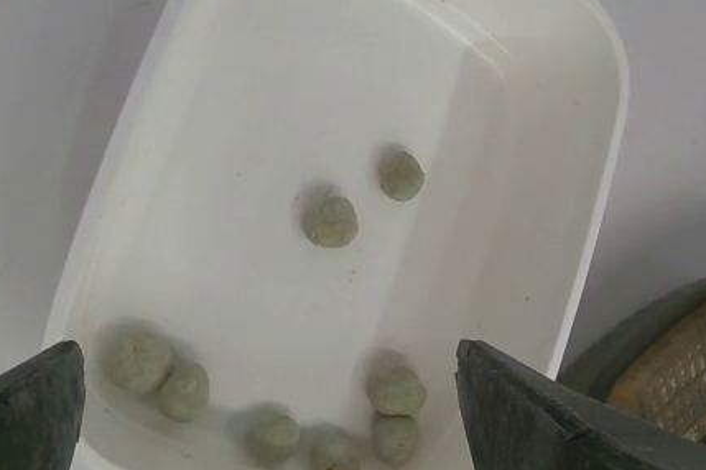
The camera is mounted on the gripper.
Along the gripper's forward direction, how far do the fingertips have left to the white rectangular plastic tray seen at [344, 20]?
~0.310m
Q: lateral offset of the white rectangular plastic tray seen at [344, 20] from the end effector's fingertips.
right by 0.047m
